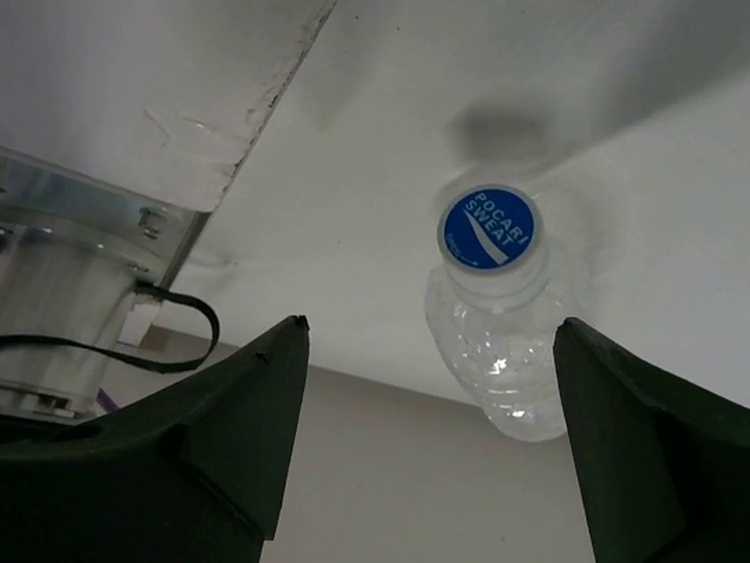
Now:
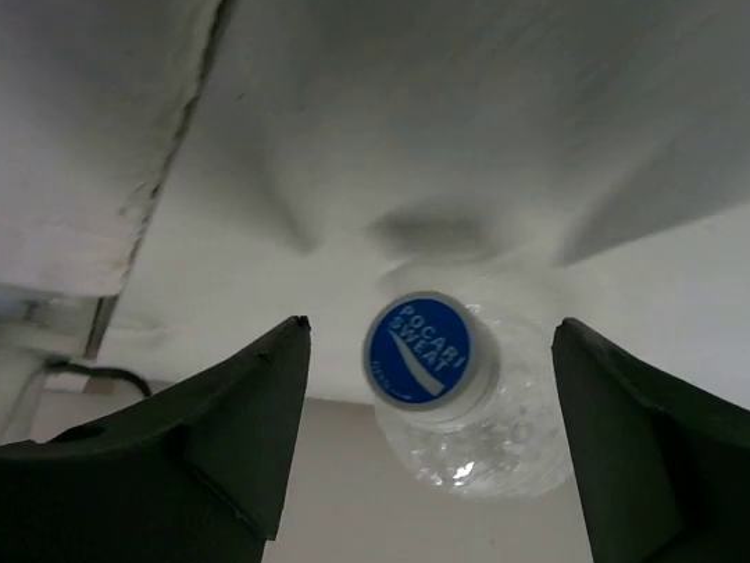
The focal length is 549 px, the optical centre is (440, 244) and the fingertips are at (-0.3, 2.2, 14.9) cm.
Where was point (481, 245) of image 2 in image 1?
[533, 151]
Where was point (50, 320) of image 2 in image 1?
[159, 227]
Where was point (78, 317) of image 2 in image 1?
[173, 235]
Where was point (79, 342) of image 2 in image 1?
[164, 267]
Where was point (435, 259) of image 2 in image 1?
[495, 166]
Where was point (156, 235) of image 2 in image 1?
[262, 146]
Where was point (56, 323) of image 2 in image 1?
[160, 233]
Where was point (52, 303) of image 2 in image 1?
[162, 211]
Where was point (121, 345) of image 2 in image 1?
[191, 283]
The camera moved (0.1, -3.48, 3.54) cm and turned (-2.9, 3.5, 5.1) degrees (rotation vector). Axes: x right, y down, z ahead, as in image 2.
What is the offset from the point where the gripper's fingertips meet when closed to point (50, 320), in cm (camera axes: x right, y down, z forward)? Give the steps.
Same point in image 1: (159, 227)
Lens distortion: small
Without the rotation = (159, 227) rotated by (2.9, -3.5, -5.1) degrees = (113, 226)
Shift in y = 226 − 320 = -94 px
Pixels from centre = 226 − 244 = -18 px
Depth = (focal length × move down − pixels from centre × move ahead) / shift = (549 × (-3.48) − (-18) × 3.54) / (-94) = (-1910.52 − (-63.72)) / (-94) = -1846.8 / (-94) = 19.6 cm
Right of the camera ≈ -14.1 cm
Down from the camera ≈ 2.8 cm
From the fingertips = (right, down, depth) − fingertips = (-14.1, 2.8, 19.6) − (-0.3, 2.2, 14.9) = (-13.8, 0.6, 4.7) cm
Between the fingers? no
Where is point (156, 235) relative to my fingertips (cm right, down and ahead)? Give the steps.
Same point in image 1: (262, 146)
Lens distortion: small
Without the rotation = (262, 146) rotated by (2.9, -3.5, -5.1) degrees = (213, 133)
Shift in y = 133 − 235 = -102 px
Pixels from centre = 133 − 244 = -111 px
Depth = (focal length × move down − pixels from centre × move ahead) / shift = (549 × (-3.48) − (-111) × 3.54) / (-102) = (-1910.52 − (-392.94)) / (-102) = -1517.58 / (-102) = 14.9 cm
Right of the camera = (x − centre x) × depth / focal length = (156 − 440) × 14.9 / 549 = -7.7 cm
Down from the camera = (y − centre y) × depth / focal length = (235 − 244) × 14.9 / 549 = -0.2 cm
From the fingertips = (right, down, depth) − fingertips = (-7.7, -0.2, 14.9) − (-0.3, 2.2, 14.9) = (-7.4, -2.4, 0.0) cm
Between the fingers? no
